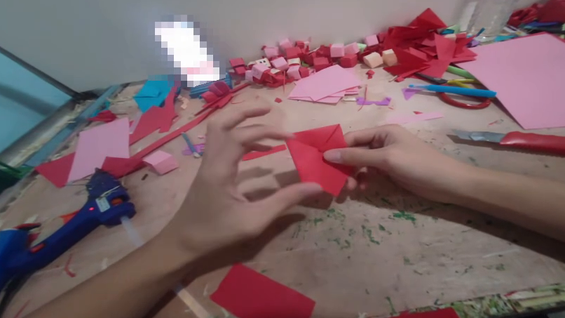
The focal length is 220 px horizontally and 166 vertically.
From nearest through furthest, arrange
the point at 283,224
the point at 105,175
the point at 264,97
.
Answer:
the point at 283,224
the point at 105,175
the point at 264,97

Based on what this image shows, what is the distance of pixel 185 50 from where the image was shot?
0.484 meters

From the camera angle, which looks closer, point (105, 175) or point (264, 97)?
point (105, 175)

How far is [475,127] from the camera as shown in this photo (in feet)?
0.836

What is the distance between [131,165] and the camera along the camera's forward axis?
37.0 centimetres

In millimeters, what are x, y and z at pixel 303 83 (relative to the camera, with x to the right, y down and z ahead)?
(41, -202, 416)

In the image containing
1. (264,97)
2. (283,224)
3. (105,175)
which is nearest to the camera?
(283,224)

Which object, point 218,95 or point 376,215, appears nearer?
point 376,215

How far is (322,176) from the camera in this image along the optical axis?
22.2 cm

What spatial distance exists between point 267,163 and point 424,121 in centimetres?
23.8

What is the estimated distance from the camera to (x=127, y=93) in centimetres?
57.6

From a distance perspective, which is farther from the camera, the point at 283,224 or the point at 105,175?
the point at 105,175

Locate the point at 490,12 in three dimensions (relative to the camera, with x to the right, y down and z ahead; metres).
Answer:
(0.402, -0.373, 0.307)

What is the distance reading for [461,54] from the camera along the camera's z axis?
334 mm

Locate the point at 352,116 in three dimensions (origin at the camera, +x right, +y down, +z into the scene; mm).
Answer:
(112, -90, 329)

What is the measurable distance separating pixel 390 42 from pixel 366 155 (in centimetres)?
41.5

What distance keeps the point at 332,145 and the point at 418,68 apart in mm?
317

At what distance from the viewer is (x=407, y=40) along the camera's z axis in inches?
14.75

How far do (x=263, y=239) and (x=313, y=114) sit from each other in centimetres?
23.6

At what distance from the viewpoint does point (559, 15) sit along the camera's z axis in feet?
0.982

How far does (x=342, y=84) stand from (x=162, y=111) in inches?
14.29

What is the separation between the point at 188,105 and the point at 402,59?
17.69 inches

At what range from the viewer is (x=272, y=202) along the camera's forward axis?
0.183 metres
